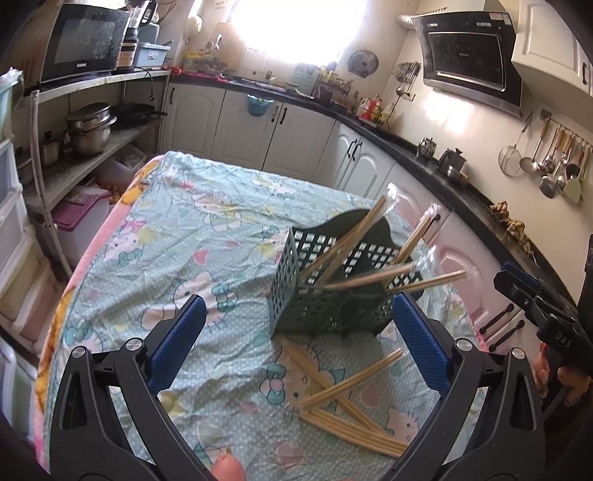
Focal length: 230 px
By my estimate, the spot at <377, 66> is 165 cm from the camera.
From where the picture was taken, the spot at <377, 311> is about 27 cm away.
Of the spot at <175, 140> and the holder at <333, 288>, the shallower in depth is the holder at <333, 288>.
From where the picture was taken, the spot at <163, 185> is about 42 cm away.
The Euclidean distance from the spot at <393, 343> to the spot at <163, 185> measures 53 cm.
The camera sees the spot at <279, 97> at a depth of 136 cm.
